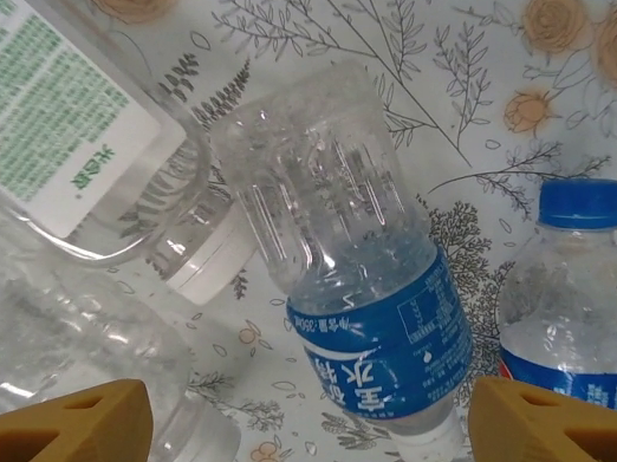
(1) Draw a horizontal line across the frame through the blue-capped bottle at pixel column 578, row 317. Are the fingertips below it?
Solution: yes
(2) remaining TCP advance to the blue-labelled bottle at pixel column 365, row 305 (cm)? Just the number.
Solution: 6
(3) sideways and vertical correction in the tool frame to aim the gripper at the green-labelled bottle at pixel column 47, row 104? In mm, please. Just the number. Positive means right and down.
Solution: [-83, -43]
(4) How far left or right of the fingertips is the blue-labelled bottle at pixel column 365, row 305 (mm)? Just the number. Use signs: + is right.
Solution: 19
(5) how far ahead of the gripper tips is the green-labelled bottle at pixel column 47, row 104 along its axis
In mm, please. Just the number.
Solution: 81
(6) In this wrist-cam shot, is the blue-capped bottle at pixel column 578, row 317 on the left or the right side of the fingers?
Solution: right
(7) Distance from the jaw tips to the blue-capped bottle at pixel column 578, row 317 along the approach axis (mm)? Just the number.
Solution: 77
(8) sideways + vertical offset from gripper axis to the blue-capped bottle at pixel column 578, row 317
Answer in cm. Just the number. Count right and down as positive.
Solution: [10, 4]
